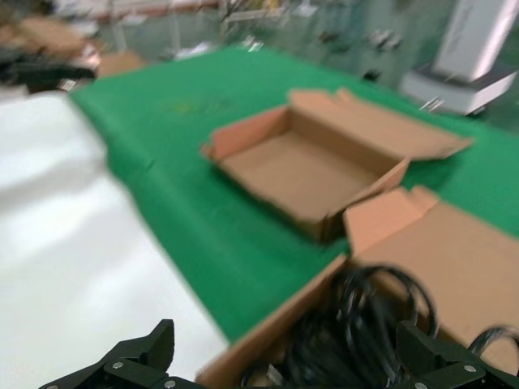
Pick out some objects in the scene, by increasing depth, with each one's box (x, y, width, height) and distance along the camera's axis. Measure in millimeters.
black cable bundle: [282, 266, 157, 123], 278 mm
open cardboard box: [196, 188, 323, 201], 338 mm
open cardboard box: [203, 90, 268, 152], 556 mm
open cardboard box: [17, 16, 70, 42], 1607 mm
white machine: [401, 0, 118, 115], 2158 mm

